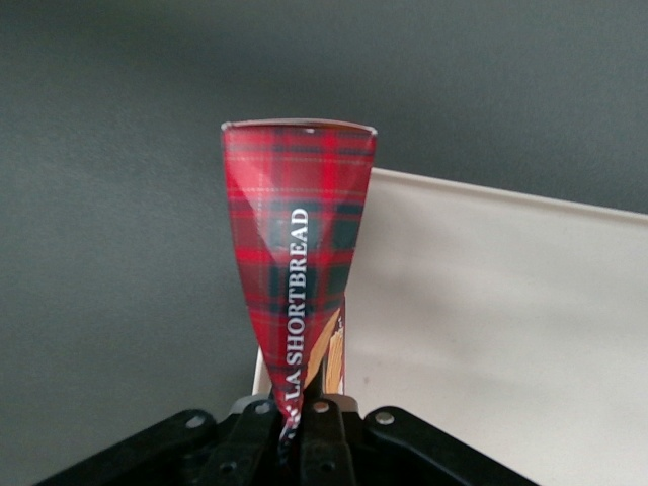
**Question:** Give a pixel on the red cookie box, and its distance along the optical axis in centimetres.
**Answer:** (x=300, y=253), 10 cm

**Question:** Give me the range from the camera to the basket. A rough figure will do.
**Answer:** not in frame

